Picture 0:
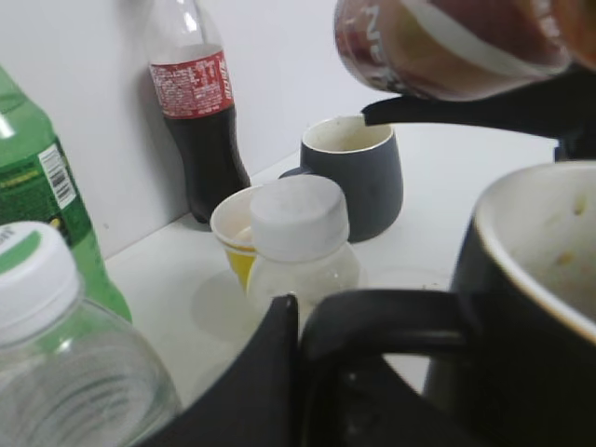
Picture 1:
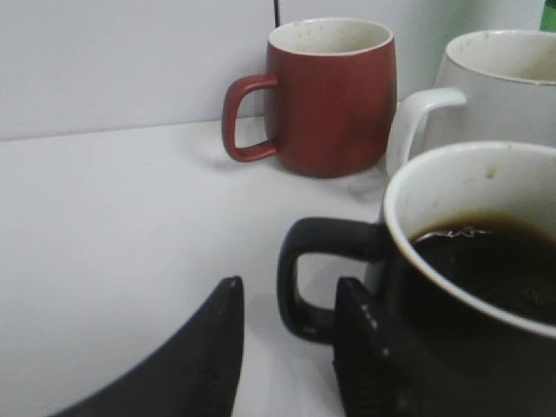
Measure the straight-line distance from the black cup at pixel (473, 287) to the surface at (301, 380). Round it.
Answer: about 7 cm
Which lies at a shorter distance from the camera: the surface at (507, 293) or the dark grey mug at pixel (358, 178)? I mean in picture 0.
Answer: the surface at (507, 293)
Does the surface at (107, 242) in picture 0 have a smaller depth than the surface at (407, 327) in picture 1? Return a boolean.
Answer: false
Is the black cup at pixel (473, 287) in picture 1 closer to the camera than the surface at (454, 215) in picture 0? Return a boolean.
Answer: true
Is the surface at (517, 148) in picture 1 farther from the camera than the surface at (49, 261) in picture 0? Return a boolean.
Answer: true
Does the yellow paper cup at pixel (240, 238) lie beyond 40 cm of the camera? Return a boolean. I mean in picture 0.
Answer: false
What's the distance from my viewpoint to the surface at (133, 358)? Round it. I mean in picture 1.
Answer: about 18 cm
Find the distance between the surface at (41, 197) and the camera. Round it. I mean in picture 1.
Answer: about 28 cm
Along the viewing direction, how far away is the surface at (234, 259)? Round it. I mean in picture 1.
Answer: about 22 cm
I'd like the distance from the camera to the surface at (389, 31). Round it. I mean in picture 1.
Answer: about 26 cm
